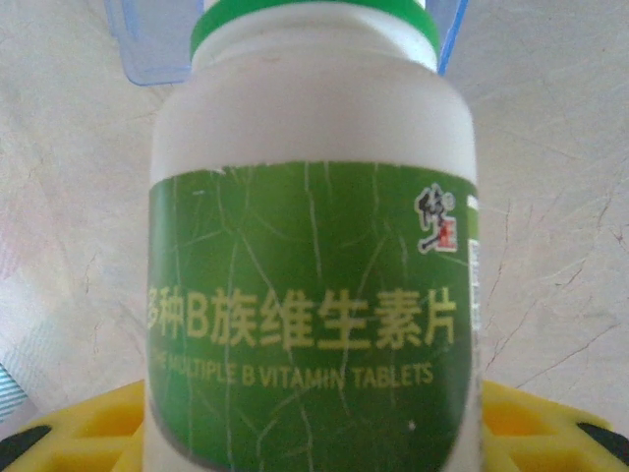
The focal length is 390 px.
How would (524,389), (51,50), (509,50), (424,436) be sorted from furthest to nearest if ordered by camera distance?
(524,389)
(51,50)
(509,50)
(424,436)

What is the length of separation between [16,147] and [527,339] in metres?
0.259

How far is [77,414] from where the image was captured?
0.067 m

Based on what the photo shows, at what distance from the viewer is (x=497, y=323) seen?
0.156 metres

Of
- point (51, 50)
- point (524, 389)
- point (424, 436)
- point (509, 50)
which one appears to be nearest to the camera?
point (424, 436)

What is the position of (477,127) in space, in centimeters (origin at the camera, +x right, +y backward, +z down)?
(5.0, -11.5, -3.3)

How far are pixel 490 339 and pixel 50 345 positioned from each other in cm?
37.6

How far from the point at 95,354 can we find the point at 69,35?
0.271m

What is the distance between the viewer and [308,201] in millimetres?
52

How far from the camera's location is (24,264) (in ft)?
0.899

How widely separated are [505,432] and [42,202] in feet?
0.809

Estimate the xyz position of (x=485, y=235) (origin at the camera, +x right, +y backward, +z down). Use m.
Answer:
(0.062, -0.135, -0.001)

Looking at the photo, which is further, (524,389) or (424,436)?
(524,389)

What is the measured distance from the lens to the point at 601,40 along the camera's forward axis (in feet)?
0.305

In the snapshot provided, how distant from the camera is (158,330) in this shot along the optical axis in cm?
6.0

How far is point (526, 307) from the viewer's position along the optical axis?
0.147m

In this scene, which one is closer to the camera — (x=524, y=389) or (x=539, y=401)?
(x=539, y=401)

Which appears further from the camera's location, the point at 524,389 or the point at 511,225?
the point at 524,389

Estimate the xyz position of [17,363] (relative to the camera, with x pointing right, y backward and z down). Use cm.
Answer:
(-32.6, -42.7, 14.1)

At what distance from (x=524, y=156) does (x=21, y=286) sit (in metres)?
0.350

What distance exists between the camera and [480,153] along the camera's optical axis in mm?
119

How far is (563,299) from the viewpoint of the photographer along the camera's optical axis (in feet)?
0.455
